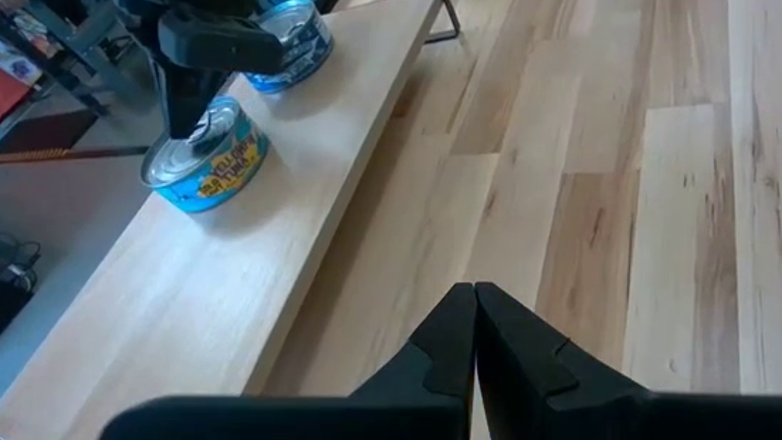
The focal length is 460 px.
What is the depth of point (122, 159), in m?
2.649
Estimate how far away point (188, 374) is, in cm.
23.8
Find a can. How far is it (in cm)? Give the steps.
Position in the image: (200, 169)
Endpoints: (162, 195), (252, 121)
Span in the image = sqrt((252 - 162)^2 + (195 - 121)^2) = 117 px
Real span: about 7.8 cm
Distance from the camera = focal length * real span / span in the image = 460 * 7.8 / 117 = 30.7 cm
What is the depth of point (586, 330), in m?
0.216
